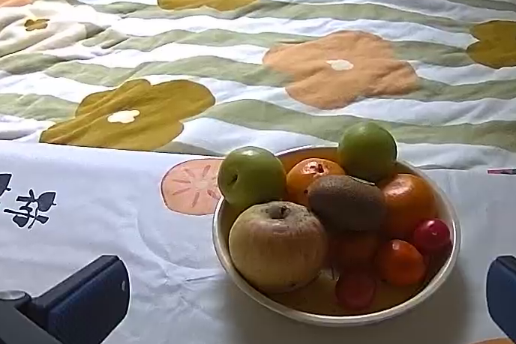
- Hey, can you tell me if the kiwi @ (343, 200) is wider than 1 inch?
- Yes.
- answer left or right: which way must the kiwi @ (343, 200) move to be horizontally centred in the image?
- Left.
